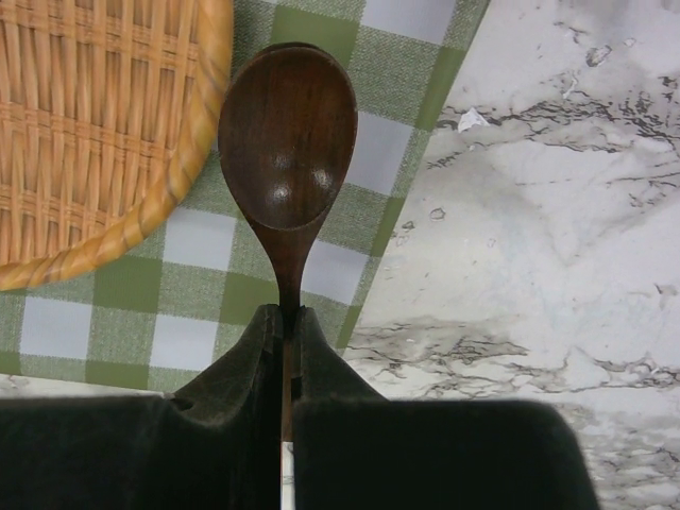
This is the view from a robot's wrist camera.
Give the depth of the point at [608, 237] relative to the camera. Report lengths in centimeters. roughly 20.0 cm
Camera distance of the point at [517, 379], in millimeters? roughly 249 mm
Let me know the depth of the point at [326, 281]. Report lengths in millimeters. roughly 178 mm
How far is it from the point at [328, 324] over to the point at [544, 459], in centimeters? roughly 15.8 cm
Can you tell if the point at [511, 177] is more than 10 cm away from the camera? yep
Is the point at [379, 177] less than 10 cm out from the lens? nope
